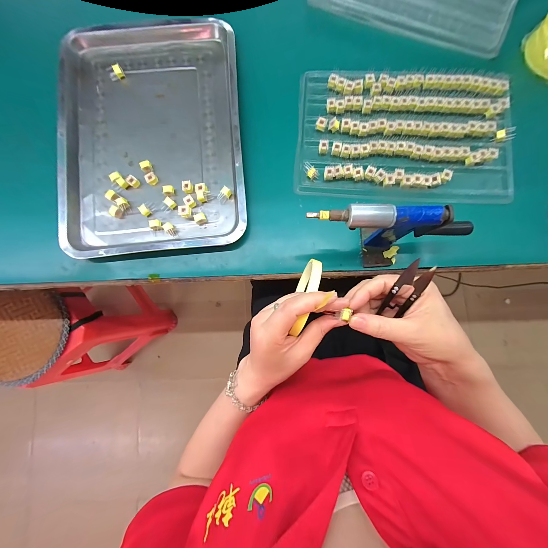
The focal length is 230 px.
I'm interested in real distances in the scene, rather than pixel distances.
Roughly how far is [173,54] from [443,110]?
1.498 feet

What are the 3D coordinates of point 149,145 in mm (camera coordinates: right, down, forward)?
(-210, -216, 388)

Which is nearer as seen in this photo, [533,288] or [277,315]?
[277,315]

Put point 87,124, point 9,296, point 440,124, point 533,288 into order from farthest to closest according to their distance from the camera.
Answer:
point 533,288 → point 9,296 → point 87,124 → point 440,124

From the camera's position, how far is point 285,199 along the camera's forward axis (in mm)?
370

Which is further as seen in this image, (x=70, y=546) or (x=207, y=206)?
(x=70, y=546)

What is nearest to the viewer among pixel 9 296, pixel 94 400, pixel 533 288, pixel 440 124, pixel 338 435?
pixel 338 435

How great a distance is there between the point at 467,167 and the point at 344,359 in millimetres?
347

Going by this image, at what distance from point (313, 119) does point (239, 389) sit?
0.416 metres

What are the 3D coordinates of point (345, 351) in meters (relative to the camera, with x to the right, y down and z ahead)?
(0.125, 0.135, 0.404)

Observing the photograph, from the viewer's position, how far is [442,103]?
0.356m

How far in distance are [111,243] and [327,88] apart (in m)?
0.434

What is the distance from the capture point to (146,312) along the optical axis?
2.983 ft

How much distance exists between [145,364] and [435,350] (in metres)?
1.197

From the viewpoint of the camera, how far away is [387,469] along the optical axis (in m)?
0.172

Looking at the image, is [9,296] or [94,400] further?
[94,400]

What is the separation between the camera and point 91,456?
41.23 inches

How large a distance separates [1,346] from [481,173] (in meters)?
1.172

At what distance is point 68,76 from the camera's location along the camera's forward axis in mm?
380

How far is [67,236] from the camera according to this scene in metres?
0.360

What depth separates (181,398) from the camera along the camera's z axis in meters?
1.141

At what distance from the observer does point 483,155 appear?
0.343 m

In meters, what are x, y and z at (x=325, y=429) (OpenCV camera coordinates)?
(0.045, 0.138, 0.205)
